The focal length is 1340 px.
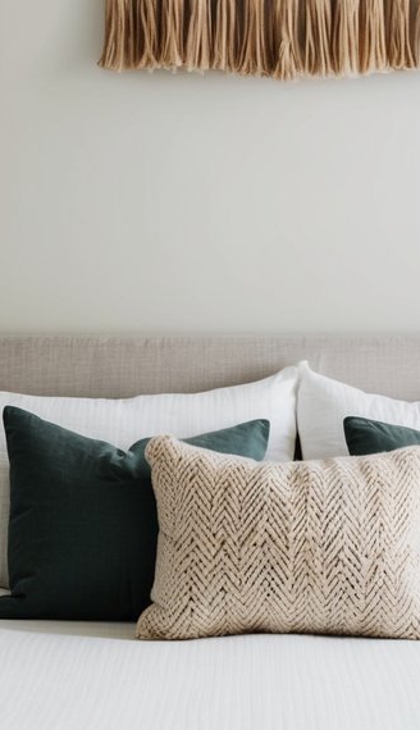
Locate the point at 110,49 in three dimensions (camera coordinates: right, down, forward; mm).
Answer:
(-207, -649, 2721)

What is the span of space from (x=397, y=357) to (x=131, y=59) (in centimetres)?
83

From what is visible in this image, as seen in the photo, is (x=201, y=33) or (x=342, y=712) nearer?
(x=342, y=712)

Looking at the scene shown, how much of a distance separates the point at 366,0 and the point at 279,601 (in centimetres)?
123

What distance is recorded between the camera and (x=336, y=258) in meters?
2.80

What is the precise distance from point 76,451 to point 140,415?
0.69 feet

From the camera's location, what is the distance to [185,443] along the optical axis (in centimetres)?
239

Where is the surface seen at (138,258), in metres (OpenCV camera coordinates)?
(-0.15, -0.23, 2.84)

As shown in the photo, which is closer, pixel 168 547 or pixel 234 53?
pixel 168 547

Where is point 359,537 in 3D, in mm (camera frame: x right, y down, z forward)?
(245, 278, 2233)

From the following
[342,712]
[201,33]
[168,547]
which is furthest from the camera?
[201,33]

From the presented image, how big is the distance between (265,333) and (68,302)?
16.7 inches

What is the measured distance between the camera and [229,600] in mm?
2252

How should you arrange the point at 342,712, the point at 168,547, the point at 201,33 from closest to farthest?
the point at 342,712
the point at 168,547
the point at 201,33

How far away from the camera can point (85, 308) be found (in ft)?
9.39

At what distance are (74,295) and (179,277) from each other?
225mm

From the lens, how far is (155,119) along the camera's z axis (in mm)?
2793

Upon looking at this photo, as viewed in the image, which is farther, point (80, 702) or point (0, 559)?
point (0, 559)

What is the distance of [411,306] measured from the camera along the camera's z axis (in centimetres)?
281

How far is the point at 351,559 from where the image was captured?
223 cm

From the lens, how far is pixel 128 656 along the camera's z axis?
221cm

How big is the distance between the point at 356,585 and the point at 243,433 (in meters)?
0.39

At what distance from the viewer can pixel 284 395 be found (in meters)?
2.66
